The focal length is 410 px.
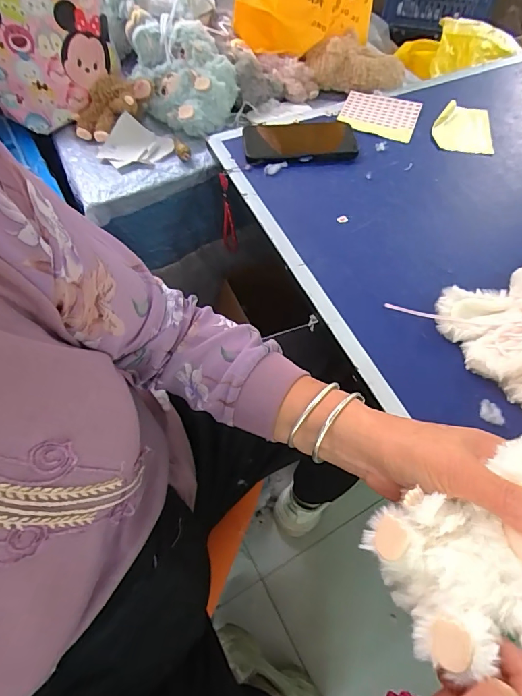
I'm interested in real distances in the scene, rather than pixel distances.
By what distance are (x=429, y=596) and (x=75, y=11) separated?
30.94 inches

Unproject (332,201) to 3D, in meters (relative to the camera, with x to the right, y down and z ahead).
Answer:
(0.098, -0.199, 0.545)

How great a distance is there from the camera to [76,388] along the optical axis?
0.828ft

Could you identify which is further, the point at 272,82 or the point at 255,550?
the point at 255,550

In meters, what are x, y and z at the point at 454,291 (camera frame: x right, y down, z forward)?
(0.211, -0.062, 0.427)

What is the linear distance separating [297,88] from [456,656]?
0.778 metres

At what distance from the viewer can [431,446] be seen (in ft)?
0.848

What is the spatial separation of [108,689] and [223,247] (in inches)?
24.78

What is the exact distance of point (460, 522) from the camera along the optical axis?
245 millimetres

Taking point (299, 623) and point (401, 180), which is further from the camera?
point (299, 623)

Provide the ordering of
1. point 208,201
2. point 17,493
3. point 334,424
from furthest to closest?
point 208,201 > point 334,424 > point 17,493

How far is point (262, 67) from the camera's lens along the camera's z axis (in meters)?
0.691

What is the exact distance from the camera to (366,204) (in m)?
0.537

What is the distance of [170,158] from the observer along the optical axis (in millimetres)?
622

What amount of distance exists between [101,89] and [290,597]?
934mm

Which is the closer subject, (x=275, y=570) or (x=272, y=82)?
(x=272, y=82)

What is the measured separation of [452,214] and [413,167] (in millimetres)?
104

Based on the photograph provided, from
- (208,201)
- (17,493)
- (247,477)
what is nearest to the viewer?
(17,493)

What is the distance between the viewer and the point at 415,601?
24.9 centimetres

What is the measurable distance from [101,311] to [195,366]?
0.108 metres

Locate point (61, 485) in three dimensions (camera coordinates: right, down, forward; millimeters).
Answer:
(-119, 82, 251)

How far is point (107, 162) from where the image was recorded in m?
0.616

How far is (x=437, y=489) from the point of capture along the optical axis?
0.251 m
